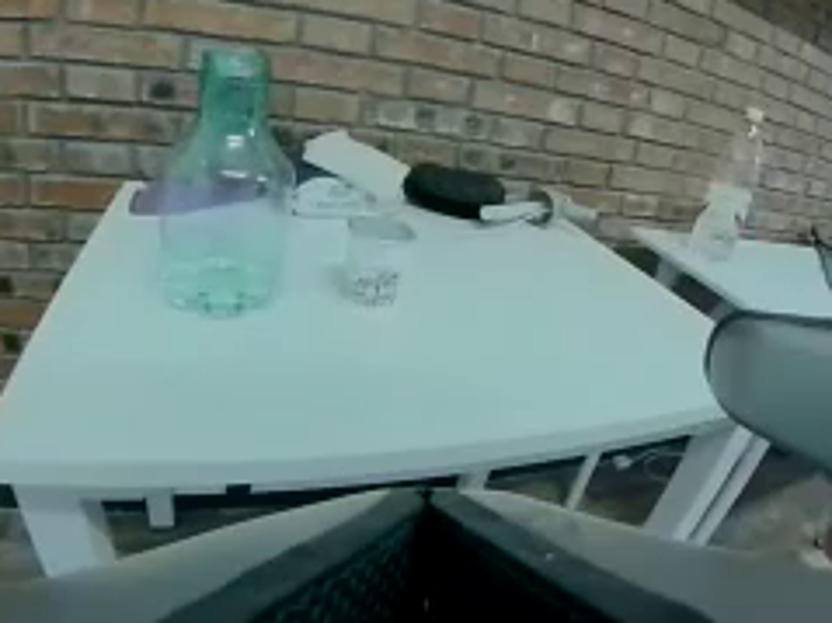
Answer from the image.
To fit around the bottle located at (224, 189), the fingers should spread 0.117 metres.
